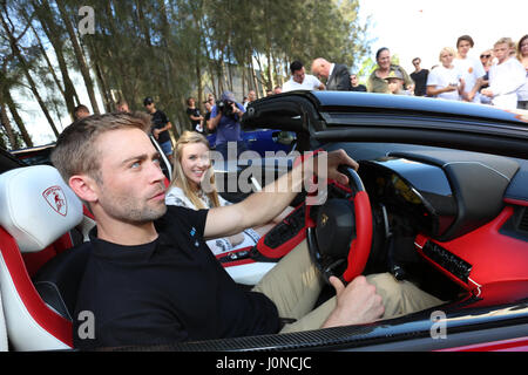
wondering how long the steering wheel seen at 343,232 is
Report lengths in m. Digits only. 0.320
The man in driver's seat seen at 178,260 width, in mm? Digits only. 541
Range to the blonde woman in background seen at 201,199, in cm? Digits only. 200.8
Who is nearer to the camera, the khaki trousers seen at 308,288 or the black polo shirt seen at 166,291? black polo shirt
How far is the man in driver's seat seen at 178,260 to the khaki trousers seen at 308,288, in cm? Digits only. 48.5
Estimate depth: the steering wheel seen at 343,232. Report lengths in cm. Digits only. 120.9
